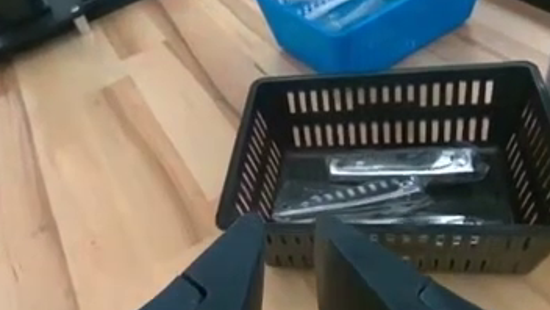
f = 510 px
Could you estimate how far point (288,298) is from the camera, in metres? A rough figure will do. 0.26 m.
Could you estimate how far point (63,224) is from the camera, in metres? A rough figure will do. 0.32 m.
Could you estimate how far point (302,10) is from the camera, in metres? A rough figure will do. 0.37 m.
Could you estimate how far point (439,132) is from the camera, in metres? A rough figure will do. 0.30 m.
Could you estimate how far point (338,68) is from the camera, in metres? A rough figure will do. 0.36 m.
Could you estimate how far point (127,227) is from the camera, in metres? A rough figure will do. 0.31 m.
